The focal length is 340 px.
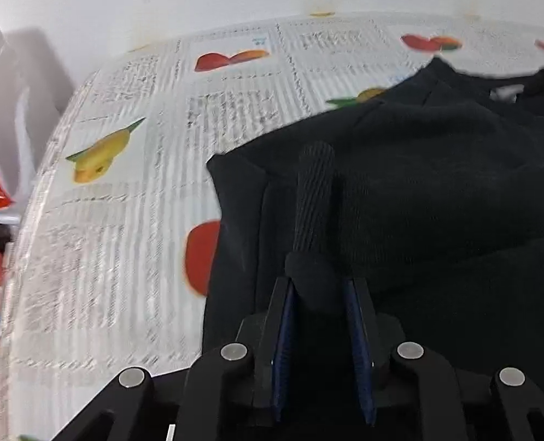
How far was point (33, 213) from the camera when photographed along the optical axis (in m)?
0.23

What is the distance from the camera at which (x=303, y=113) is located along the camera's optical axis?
25.3 centimetres

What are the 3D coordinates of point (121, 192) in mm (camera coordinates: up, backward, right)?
(19, -227, -110)

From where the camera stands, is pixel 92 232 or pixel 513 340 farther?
pixel 92 232

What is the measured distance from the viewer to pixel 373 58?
0.986 feet

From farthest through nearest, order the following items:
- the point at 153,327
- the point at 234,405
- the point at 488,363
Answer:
the point at 153,327, the point at 488,363, the point at 234,405

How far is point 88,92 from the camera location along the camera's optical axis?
0.34 meters

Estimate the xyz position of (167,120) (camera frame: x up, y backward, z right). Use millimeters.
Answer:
(83, -272, -92)

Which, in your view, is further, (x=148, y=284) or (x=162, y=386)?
(x=148, y=284)

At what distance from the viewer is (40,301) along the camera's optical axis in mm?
181

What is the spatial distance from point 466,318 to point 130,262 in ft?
0.59

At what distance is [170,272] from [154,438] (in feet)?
0.41

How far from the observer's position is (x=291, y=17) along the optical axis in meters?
0.38

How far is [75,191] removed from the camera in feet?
0.78

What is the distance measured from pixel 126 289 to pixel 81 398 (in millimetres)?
70

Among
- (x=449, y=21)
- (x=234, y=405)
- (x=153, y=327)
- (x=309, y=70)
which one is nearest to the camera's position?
(x=234, y=405)

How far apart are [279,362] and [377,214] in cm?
9.0

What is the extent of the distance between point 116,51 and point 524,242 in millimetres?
495

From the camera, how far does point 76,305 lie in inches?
6.95

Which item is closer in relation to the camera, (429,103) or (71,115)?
(429,103)

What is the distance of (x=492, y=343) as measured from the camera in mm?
117

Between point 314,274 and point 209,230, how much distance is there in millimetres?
91

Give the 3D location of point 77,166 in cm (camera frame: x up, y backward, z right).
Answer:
(4.3, -25.4, -16.9)
